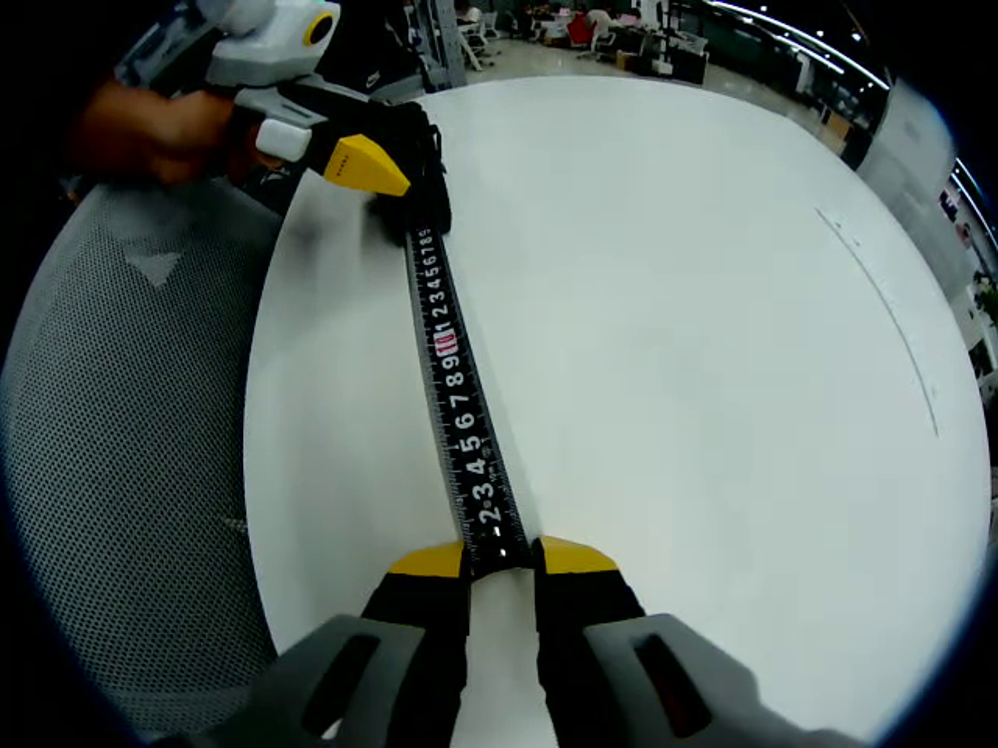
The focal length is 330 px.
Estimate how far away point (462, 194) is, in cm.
22.4
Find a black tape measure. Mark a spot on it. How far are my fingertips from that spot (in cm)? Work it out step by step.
Where the fingertips would meet: at (514, 536), depth ~ 12.5 cm
Black tape measure: at (476, 479), depth ~ 12.6 cm
Forward = object depth - fingertip depth = 12.6 - 12.5 = 0.1 cm
Right of the fingertips ~ -1.5 cm
Down from the fingertips ~ -2.5 cm
Straight-line distance = sqrt(forward**2 + right**2 + down**2) = sqrt(0.1**2 + (-1.5)**2 + (-2.5)**2) = 2.9 cm
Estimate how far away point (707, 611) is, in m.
0.103
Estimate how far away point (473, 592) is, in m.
0.118
